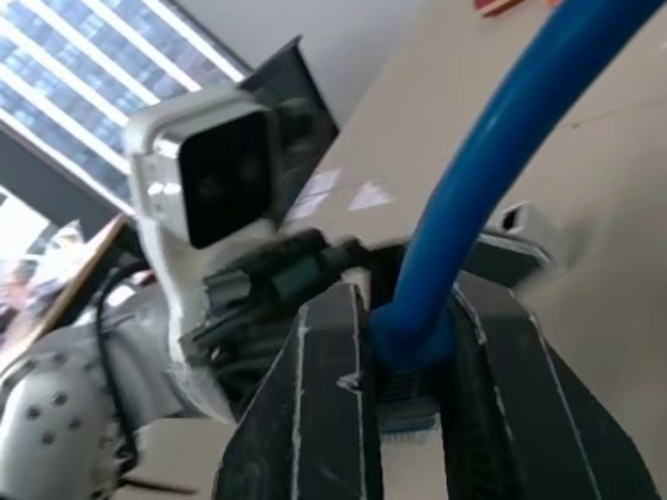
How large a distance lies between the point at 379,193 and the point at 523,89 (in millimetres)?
500

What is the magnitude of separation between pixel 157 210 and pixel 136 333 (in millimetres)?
78

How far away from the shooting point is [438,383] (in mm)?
81

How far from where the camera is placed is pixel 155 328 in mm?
288

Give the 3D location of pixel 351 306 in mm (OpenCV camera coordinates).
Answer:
(2, 7, 84)

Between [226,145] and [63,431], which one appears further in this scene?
[63,431]

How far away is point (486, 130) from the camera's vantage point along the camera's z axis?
64 mm

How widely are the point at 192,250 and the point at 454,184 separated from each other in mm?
182

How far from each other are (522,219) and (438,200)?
0.896 ft

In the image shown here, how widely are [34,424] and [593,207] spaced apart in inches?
10.39

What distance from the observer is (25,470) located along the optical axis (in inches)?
11.43

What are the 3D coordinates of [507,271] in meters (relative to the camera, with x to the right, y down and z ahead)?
(0.079, 0.010, 0.319)

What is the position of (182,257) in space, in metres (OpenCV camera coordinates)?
(-0.052, 0.002, 0.242)

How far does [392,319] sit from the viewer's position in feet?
0.260

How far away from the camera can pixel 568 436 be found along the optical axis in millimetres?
65

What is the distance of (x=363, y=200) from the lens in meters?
0.580

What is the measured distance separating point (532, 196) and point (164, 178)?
0.712 feet

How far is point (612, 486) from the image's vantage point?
0.062 m

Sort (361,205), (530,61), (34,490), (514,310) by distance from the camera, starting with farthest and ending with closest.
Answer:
(361,205) → (34,490) → (514,310) → (530,61)

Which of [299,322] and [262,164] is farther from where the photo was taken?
[262,164]

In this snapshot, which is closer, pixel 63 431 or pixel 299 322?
pixel 299 322

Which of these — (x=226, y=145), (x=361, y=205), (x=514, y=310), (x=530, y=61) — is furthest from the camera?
(x=361, y=205)

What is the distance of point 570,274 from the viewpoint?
0.310 metres
